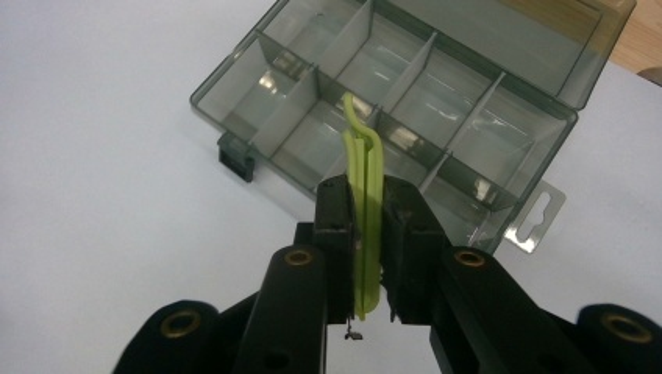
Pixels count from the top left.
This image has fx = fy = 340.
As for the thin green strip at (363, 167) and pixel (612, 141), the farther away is pixel (612, 141).
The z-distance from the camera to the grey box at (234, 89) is 23.4 cm.
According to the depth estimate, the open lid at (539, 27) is 25.4 cm from the camera.
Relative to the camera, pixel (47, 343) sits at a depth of 21.9 cm.
